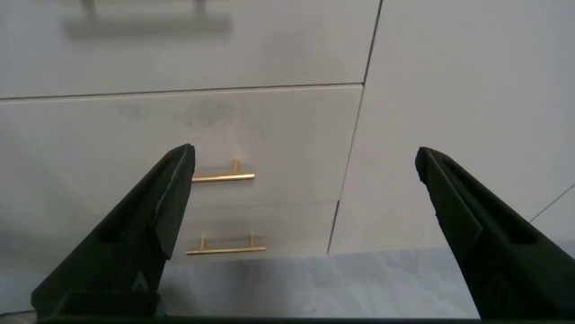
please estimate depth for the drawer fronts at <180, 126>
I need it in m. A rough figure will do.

about 0.36 m

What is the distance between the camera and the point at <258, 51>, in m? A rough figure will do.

about 0.29 m

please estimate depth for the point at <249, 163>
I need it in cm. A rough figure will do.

about 42 cm

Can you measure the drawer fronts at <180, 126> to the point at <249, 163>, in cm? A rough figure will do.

about 11 cm

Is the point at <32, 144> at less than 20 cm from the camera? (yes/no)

no

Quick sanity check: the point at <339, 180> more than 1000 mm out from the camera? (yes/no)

no

